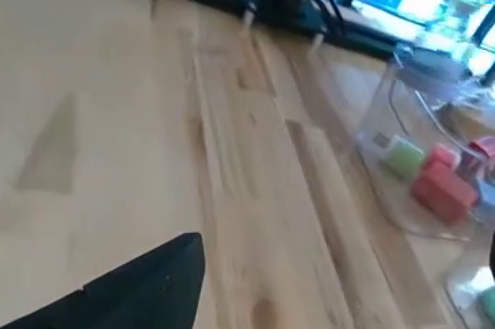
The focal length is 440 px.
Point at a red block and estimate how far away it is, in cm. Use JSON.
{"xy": [444, 192], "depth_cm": 43.4}
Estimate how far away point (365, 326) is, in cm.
30.4
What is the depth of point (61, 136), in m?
0.31
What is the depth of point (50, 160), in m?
0.29
